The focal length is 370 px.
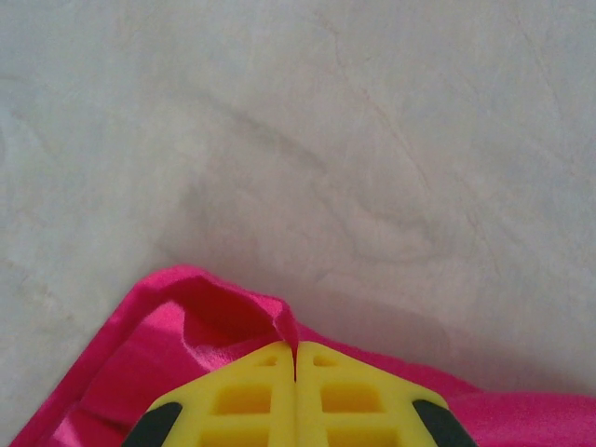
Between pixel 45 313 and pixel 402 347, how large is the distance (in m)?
0.20

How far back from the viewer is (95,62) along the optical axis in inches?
7.15

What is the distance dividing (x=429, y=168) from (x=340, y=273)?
8.5 centimetres

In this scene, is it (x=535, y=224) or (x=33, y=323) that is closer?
(x=33, y=323)

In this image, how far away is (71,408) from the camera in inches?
7.11

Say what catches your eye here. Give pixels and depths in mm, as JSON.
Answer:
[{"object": "t-shirt", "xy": [215, 326], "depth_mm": 194}]

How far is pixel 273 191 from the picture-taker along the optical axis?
0.20 meters

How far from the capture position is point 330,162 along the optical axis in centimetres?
21.1

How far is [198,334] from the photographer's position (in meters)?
0.19

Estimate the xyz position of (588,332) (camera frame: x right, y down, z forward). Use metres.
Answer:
(0.212, 0.078, 0.260)

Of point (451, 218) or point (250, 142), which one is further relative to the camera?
point (451, 218)

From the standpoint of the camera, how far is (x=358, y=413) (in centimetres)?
6.0

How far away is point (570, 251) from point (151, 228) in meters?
0.28

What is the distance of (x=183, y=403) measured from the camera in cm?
6.3

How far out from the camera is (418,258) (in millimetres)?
227

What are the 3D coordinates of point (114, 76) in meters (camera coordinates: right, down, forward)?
(-0.091, -0.075, 0.184)

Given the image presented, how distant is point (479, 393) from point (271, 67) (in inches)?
9.28
